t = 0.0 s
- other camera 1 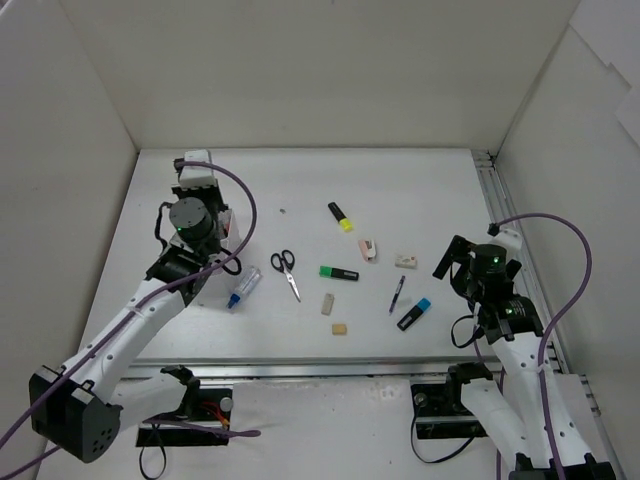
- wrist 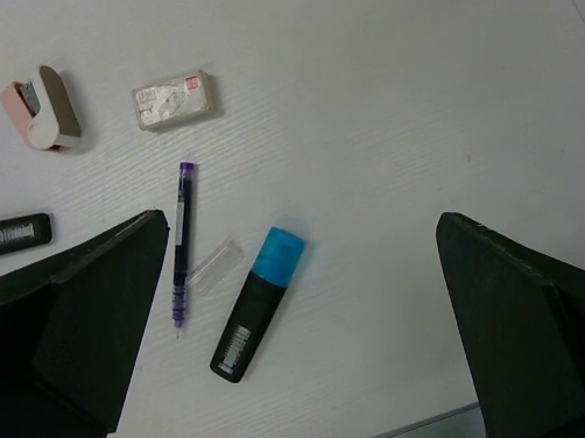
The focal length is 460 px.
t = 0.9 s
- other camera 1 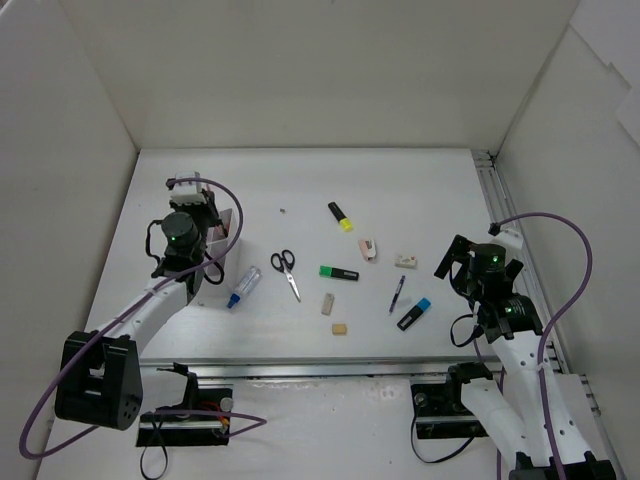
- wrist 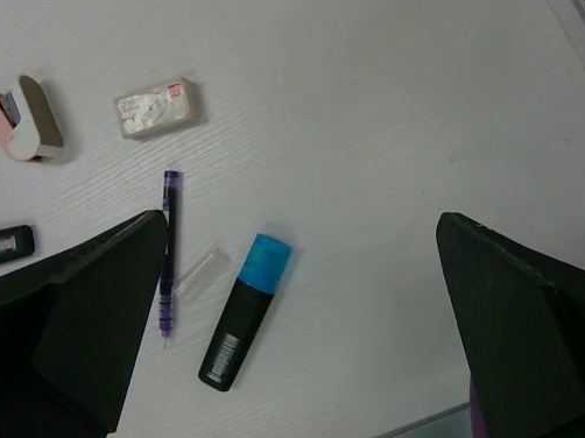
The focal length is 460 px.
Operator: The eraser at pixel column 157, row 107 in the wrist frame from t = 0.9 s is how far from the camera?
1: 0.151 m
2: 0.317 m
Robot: 2: 0.317 m
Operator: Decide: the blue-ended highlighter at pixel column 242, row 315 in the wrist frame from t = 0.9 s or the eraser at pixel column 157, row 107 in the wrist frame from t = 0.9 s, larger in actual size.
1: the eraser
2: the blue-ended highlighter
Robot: 2: the blue-ended highlighter
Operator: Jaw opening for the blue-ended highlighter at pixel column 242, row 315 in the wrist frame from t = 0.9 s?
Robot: 0.025 m
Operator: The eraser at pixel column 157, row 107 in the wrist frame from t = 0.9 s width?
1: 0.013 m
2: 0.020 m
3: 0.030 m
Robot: 3: 0.030 m
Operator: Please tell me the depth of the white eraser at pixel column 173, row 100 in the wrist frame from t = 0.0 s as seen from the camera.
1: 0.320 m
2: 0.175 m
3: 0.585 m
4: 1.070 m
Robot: 1: 0.320 m
